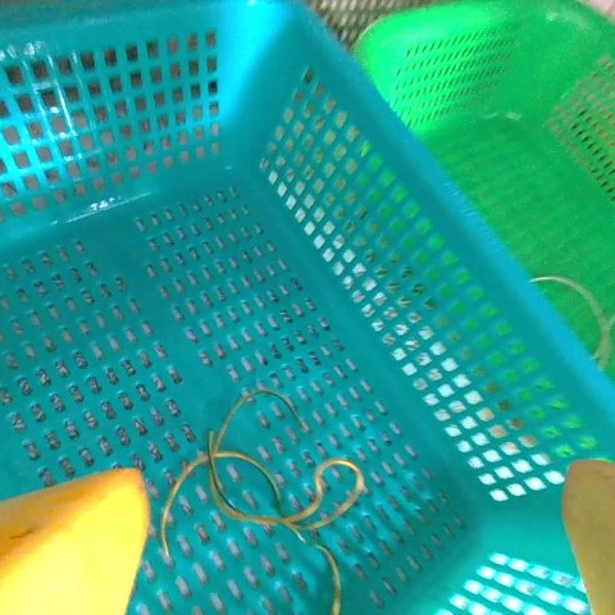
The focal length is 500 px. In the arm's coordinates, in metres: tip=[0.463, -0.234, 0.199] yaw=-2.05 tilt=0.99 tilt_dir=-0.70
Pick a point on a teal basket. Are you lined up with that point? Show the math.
Teal basket: at (188, 212)
Spot straight below the gripper: (240, 544)
Error right in the image ≈ -0.050 m
Error up in the image ≈ 0.187 m
Image right, in the arm's axes = (cos(yaw), sin(yaw)) = (cos(-2.05), sin(-2.05)) = (-0.461, -0.887)
Image up, in the arm's axes = (-sin(yaw), cos(yaw)) = (0.887, -0.461)
Move = error right × image right + error up × image up = -0.050 × (-0.461, -0.887) + 0.187 × (0.887, -0.461) = (0.189, -0.042) m
Target = tip + move = (0.463, -0.234) + (0.189, -0.042) = (0.652, -0.276) m
Distance to move = √(0.189² + (-0.042)²) = 0.194 m
Lined up (within 0.02 m)? 0.194 ≥ 0.02, so no
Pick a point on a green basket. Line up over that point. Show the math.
Green basket: at (604, 176)
Spot straight below the gripper: (240, 544)
Error right in the image ≈ 0.277 m
Error up in the image ≈ 0.285 m
Image right, in the arm's axes = (cos(yaw), sin(yaw)) = (cos(-2.05), sin(-2.05)) = (-0.461, -0.887)
Image up, in the arm's axes = (-sin(yaw), cos(yaw)) = (0.887, -0.461)
Move = error right × image right + error up × image up = 0.277 × (-0.461, -0.887) + 0.285 × (0.887, -0.461) = (0.125, -0.377) m
Target = tip + move = (0.463, -0.234) + (0.125, -0.377) = (0.588, -0.611) m
Distance to move = √(0.125² + (-0.377)²) = 0.397 m
Lined up before moving (within 0.02 m)? 0.397 ≥ 0.02, so no
